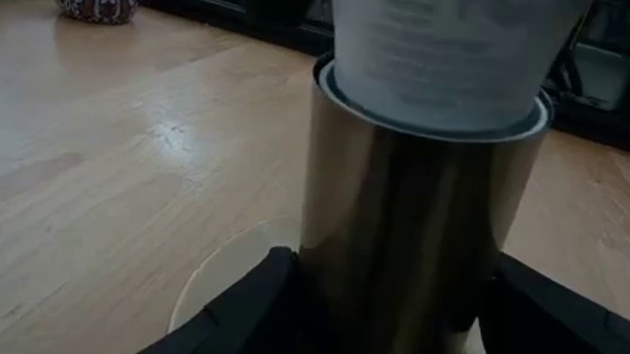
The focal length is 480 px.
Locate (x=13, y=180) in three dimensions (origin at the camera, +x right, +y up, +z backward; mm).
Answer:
(-110, -1, -179)

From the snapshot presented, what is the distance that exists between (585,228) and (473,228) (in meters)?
0.195

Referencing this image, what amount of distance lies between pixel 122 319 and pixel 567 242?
0.633 ft

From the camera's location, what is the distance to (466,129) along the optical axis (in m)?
0.067

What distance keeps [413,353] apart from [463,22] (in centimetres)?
6.1

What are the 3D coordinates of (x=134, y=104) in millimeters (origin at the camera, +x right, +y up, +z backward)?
(-95, 38, -256)

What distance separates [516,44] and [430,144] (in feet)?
0.055

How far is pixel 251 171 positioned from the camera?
0.219 meters

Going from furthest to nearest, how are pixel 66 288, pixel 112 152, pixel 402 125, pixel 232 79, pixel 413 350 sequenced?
pixel 232 79 → pixel 112 152 → pixel 66 288 → pixel 413 350 → pixel 402 125

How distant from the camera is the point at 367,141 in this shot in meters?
0.069

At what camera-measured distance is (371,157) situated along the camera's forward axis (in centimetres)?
7.0

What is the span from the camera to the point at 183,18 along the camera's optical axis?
433mm

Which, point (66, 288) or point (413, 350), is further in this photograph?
point (66, 288)

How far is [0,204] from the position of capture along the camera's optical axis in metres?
0.166

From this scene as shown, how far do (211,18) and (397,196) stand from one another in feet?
1.313

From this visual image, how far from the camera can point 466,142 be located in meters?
0.065

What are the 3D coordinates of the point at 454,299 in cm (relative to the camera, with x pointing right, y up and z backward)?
(2.5, -2.2, -8.4)

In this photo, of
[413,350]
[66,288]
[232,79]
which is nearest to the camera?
[413,350]

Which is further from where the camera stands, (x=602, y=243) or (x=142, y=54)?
(x=142, y=54)

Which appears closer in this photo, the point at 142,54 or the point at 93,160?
the point at 93,160

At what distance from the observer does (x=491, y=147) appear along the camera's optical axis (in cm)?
6.6

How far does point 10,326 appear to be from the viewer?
4.92 inches

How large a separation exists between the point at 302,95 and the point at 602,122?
0.770 feet
